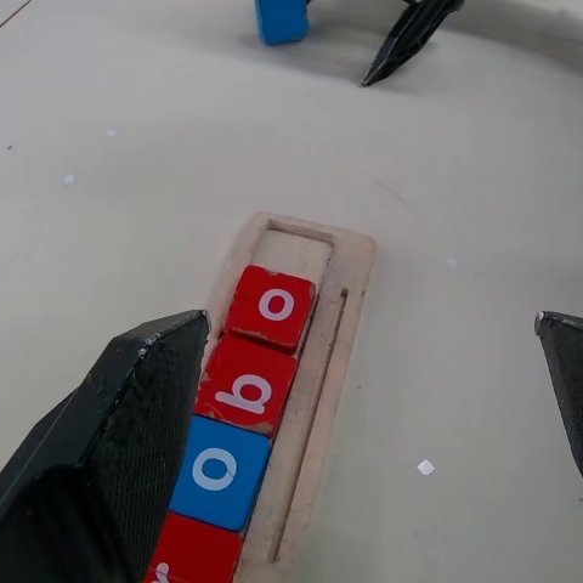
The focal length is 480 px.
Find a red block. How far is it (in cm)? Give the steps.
Location: (248, 377)
Opposite edges: (232, 424), (258, 345)
Size in the image = sqrt((258 - 232)^2 + (424 - 345)^2) = 83 px
Real size ≈ 3.0 cm
Distance from the camera = focal length * real size / size in the image = 480 * 3.0 / 83 = 17.3 cm
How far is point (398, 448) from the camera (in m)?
0.173
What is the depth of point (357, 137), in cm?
25.9
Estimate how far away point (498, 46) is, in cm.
32.4
